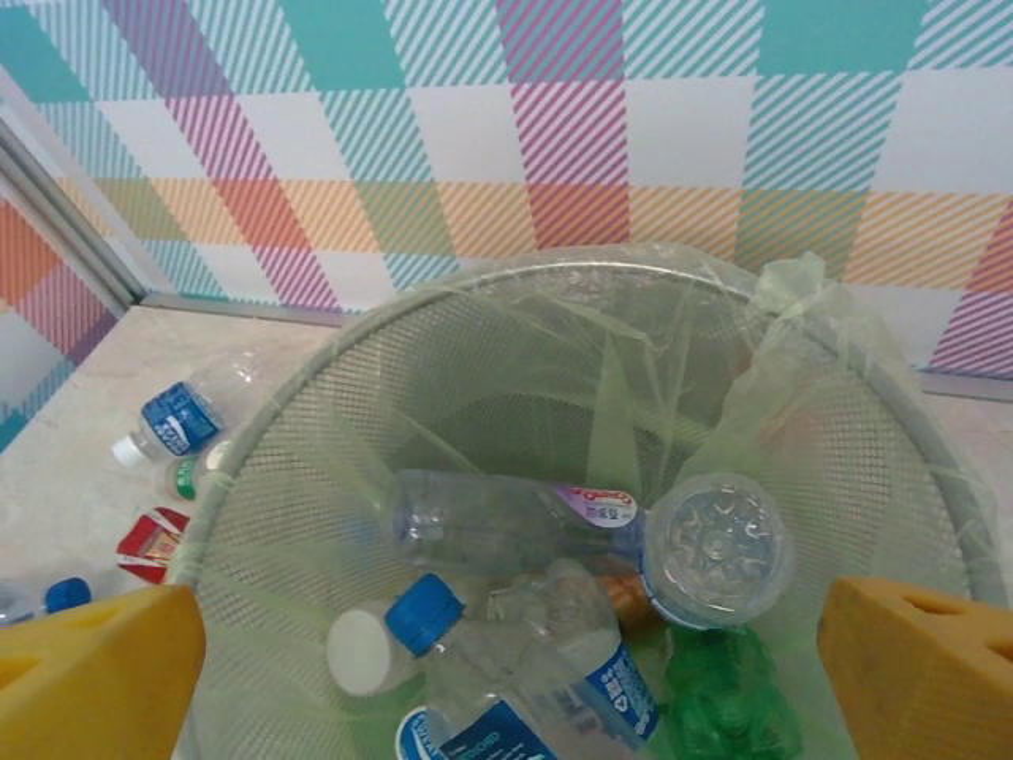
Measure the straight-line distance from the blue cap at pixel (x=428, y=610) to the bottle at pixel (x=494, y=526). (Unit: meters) 0.071 m
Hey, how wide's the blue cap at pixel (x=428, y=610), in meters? 0.030 m
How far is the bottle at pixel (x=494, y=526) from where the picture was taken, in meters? 0.326 m
